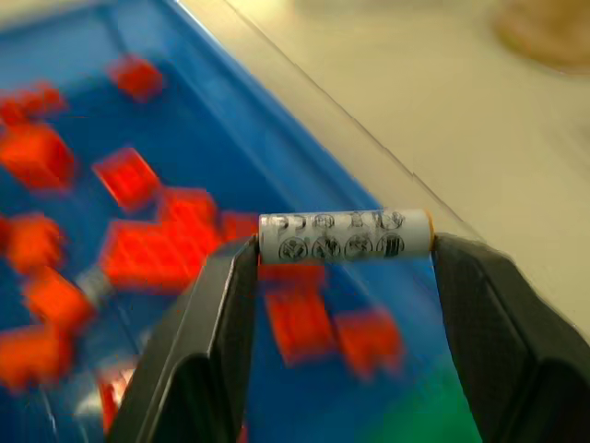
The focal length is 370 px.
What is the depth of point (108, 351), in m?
0.181
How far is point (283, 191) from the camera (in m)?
0.236
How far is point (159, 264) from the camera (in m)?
0.192
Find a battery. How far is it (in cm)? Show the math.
Pixel: (346, 236)
Edge pixels: (258, 240), (432, 232)
Span in pixels = √((432 - 258)² + (240 - 232)²) = 174 px
Actual span ≈ 4.7 cm
Depth = focal length · actual span / span in pixels = 370 · 4.7 / 174 = 10.0 cm
